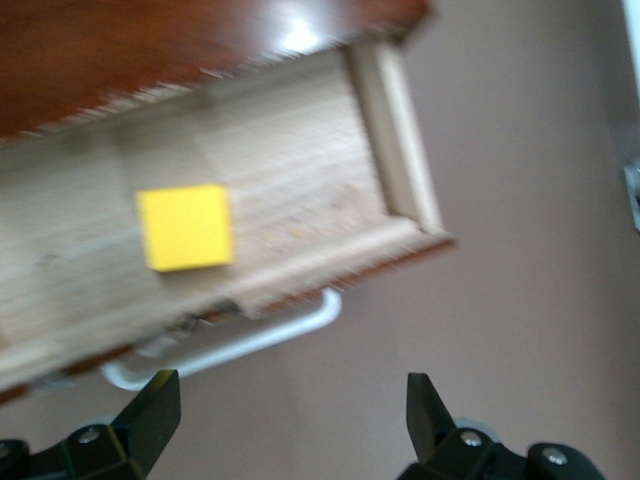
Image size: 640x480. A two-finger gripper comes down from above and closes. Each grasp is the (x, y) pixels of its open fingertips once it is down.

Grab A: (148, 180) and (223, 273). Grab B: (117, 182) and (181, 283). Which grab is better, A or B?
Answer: A

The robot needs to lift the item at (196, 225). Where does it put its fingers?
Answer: [[139, 230], [246, 217]]

